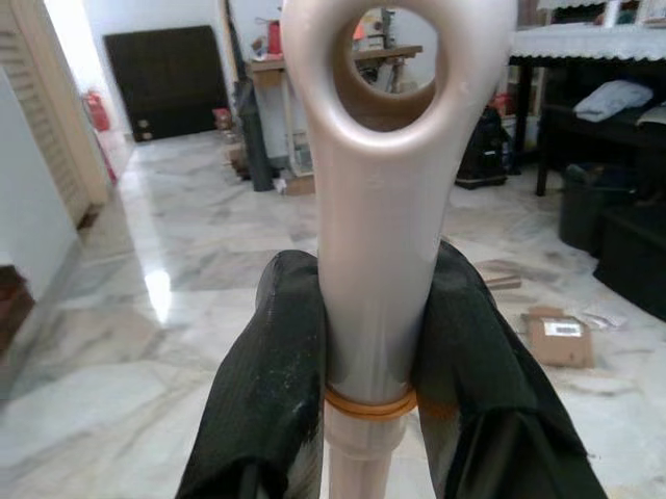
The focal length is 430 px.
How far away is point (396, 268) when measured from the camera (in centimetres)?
6.7

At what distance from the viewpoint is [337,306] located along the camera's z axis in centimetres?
7.5

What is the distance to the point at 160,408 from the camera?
41.22 inches

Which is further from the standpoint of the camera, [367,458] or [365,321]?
[367,458]

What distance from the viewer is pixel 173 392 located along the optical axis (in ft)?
3.572

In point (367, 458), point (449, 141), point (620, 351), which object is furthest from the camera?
point (620, 351)

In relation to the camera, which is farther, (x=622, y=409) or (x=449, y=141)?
(x=622, y=409)

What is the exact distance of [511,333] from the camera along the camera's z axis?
70 mm

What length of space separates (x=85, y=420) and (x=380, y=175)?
1.229 m

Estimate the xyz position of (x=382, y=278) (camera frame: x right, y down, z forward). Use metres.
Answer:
(0.008, 0.005, 0.068)

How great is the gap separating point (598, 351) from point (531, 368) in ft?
3.899

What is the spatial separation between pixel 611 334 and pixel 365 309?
126.9 cm

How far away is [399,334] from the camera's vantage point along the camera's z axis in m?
0.076

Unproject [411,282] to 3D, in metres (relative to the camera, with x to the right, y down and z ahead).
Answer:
(0.013, 0.006, 0.070)

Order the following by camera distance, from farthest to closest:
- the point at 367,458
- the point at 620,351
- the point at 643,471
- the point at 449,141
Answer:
the point at 620,351 → the point at 643,471 → the point at 367,458 → the point at 449,141

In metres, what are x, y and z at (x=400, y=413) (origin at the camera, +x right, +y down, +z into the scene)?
(0.014, 0.036, 0.091)

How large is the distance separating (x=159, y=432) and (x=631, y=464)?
3.249 ft

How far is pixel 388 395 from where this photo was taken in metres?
0.086

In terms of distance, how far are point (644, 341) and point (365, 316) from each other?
1283 mm

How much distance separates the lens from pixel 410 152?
2.27 inches

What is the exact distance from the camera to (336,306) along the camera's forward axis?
0.075m

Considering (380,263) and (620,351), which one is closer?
(380,263)
